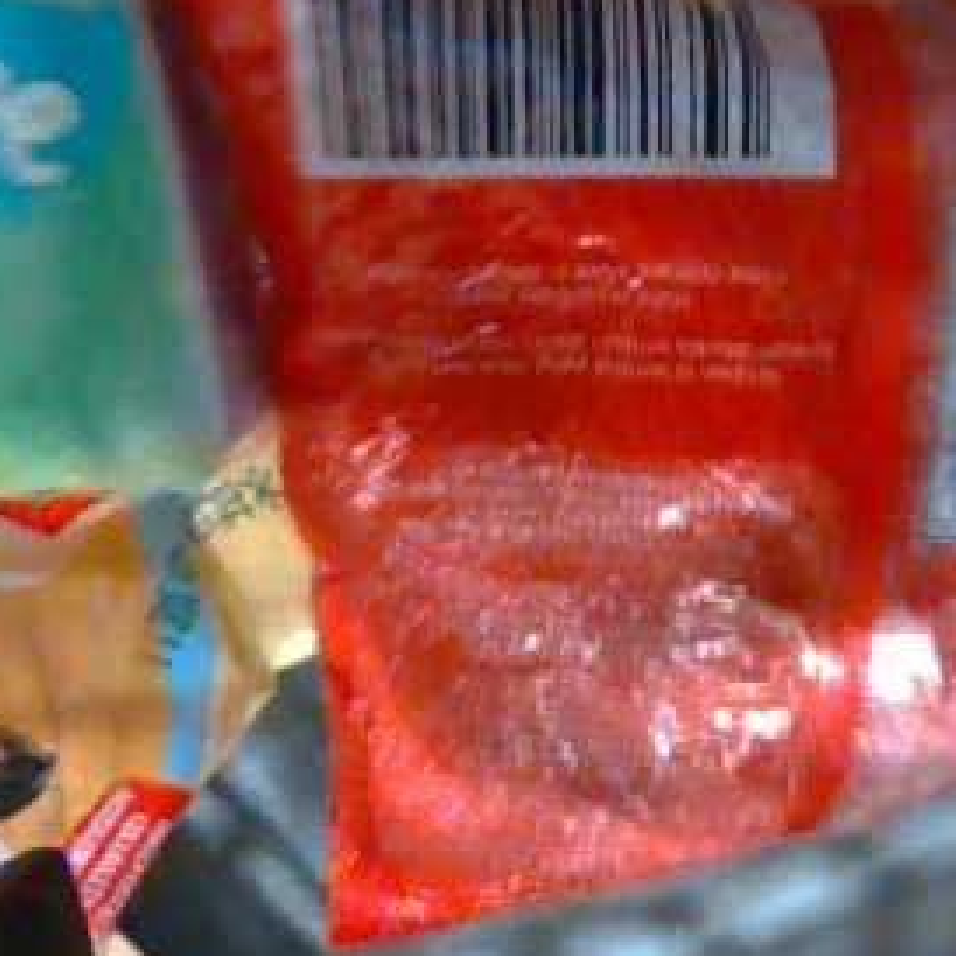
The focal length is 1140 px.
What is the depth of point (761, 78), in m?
0.093
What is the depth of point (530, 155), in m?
0.091
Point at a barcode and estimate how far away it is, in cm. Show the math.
Position in the image: (509, 50)
Edges: (292, 38), (821, 38)
Size in the image = 821 − 292 = 529 px
Real size ≈ 4.3 cm
Distance from the camera = focal length × real size / size in the image = 1140 × 4.3 / 529 = 9.3 cm
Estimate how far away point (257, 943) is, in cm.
22.5
